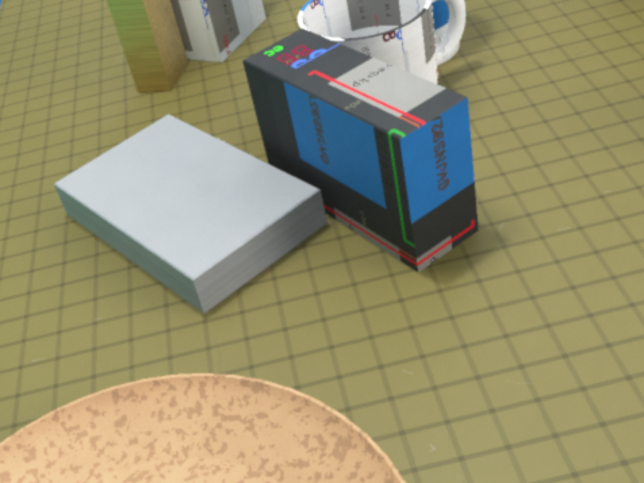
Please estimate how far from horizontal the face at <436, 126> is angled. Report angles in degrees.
89
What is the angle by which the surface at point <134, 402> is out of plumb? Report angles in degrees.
55
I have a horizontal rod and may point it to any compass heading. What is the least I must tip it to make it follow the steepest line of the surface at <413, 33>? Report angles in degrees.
90
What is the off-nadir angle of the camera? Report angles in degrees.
51
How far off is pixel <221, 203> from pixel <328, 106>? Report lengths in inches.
3
